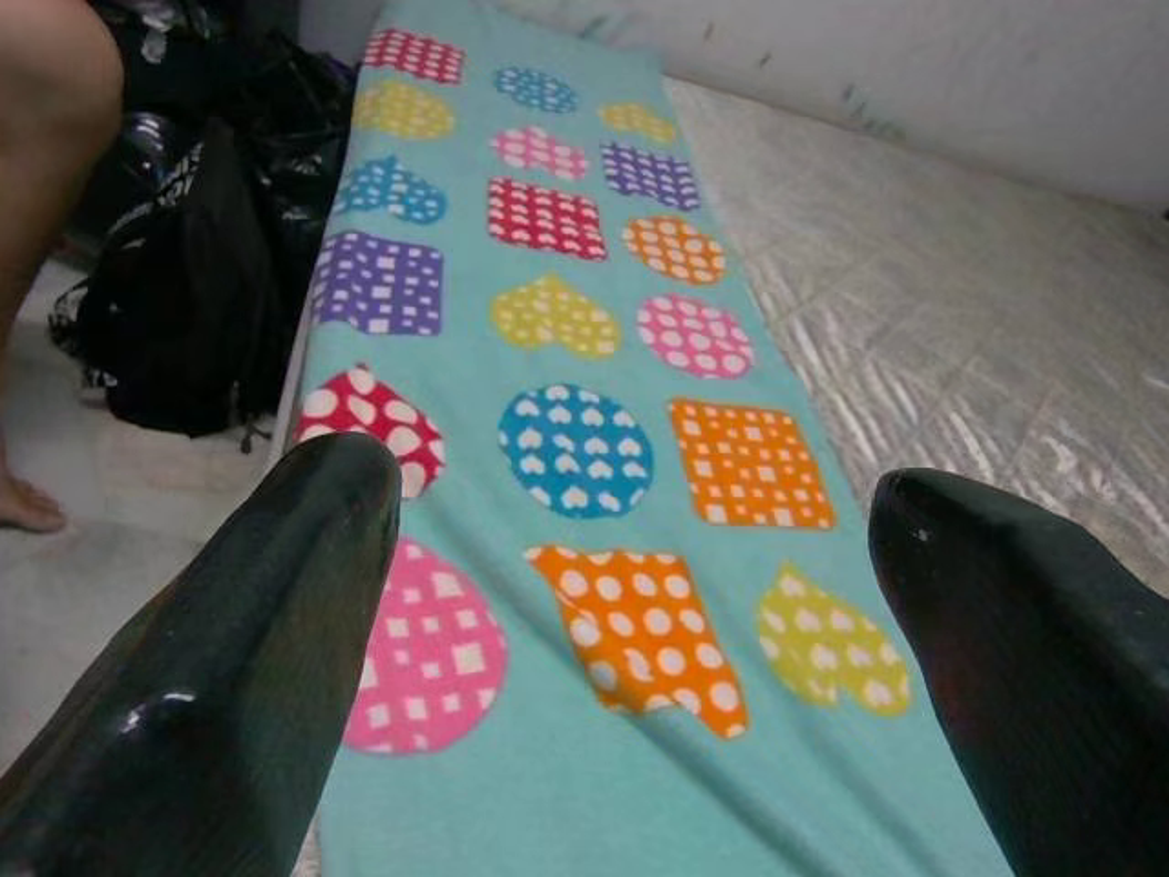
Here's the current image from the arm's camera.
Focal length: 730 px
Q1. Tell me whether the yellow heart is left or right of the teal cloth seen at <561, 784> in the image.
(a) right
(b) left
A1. (a) right

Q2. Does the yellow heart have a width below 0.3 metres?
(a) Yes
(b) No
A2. (a) Yes

